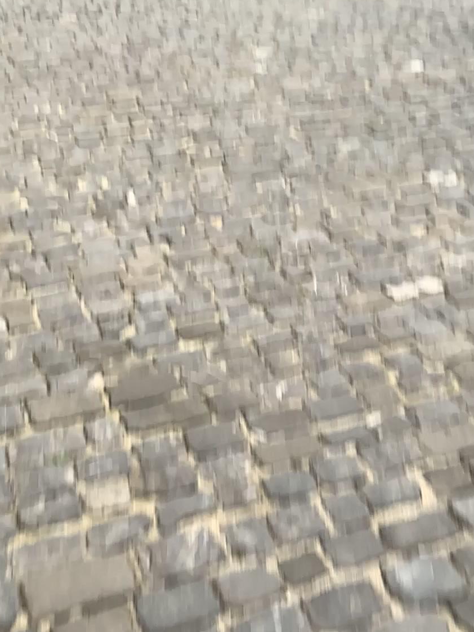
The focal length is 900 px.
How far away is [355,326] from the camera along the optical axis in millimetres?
2810

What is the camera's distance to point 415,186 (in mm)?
3926

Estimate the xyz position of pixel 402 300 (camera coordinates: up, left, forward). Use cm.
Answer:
(5, -55, 296)

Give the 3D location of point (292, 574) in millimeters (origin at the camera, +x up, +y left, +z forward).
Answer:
(-537, -115, 1864)

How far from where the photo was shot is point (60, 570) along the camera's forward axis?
6.18ft

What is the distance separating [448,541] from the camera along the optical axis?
1931 millimetres

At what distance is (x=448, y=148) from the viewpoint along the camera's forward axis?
4413 millimetres

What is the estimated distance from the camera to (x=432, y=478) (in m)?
2.12

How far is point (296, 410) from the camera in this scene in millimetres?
2388

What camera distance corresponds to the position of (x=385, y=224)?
354cm

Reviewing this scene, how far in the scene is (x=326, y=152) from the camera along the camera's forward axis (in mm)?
4374

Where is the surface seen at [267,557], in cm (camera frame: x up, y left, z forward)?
(-51, -6, 191)
